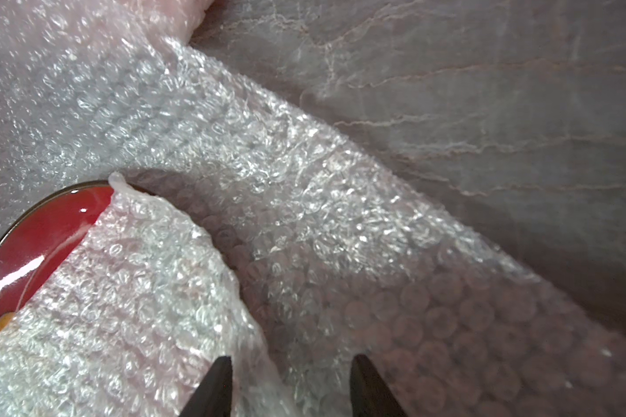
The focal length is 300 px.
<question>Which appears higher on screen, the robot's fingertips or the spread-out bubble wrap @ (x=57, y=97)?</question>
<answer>the spread-out bubble wrap @ (x=57, y=97)</answer>
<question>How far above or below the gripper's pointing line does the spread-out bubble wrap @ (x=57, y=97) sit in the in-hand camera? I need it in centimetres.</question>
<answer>up: 6</answer>
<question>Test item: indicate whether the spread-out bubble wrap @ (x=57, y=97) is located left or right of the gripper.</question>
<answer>left</answer>
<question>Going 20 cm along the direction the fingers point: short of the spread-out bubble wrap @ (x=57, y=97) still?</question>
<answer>no</answer>
